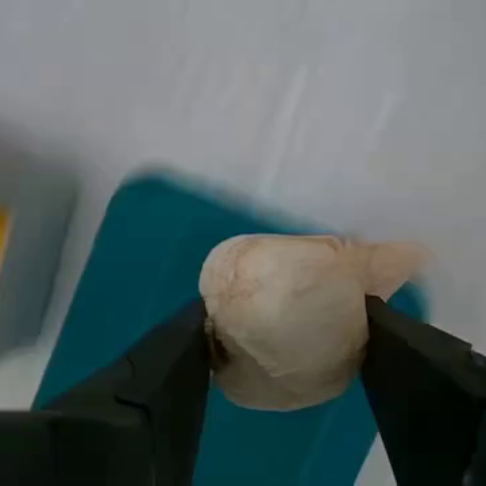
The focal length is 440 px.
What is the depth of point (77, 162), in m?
0.252
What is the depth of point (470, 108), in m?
0.212
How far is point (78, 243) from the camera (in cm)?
25.0
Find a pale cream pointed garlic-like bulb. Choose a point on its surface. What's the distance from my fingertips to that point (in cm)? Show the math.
Where the fingertips would meet: pixel (279, 324), depth ≈ 11.0 cm
Pale cream pointed garlic-like bulb: pixel (284, 284), depth ≈ 9.2 cm
Ahead = object depth - fingertip depth = 9.2 - 11.0 = -1.8 cm
Right of the fingertips ≈ -0.1 cm
Down from the fingertips ≈ -1.1 cm
Distance = sqrt(ahead^2 + right^2 + down^2) = sqrt((-1.8)^2 + (-0.1)^2 + (-1.1)^2) = 2.1 cm
